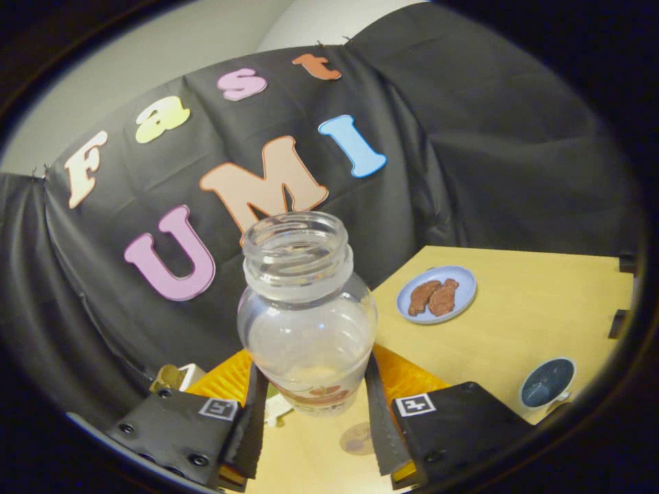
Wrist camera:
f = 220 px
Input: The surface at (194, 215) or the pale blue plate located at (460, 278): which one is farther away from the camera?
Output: The surface at (194, 215).
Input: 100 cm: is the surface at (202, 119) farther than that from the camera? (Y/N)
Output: N.
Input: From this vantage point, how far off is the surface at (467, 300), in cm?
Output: 36.5 cm.
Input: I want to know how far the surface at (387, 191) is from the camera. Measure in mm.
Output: 769 mm.
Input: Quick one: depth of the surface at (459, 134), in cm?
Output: 79.4 cm.
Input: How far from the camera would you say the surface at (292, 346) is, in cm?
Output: 8.0 cm.
